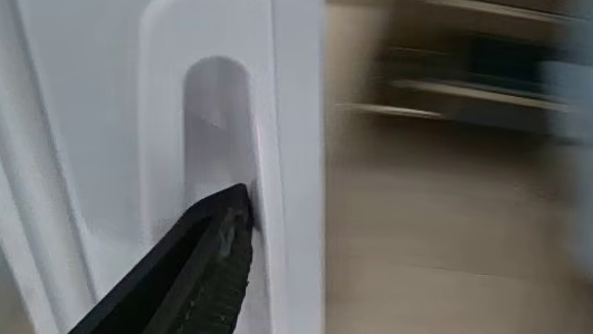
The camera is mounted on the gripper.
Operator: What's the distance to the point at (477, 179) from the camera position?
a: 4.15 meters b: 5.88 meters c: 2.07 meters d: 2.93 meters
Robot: c
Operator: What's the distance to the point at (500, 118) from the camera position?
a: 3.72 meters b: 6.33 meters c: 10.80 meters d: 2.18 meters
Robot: d
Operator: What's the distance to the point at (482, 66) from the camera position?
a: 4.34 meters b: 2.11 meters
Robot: b
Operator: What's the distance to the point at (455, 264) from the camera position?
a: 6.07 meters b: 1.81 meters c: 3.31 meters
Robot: b
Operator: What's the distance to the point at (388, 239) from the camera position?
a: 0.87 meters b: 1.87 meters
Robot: b
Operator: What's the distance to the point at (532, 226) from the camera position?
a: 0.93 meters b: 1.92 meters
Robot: b
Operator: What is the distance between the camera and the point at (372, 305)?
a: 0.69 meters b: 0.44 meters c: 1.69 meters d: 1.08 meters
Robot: c
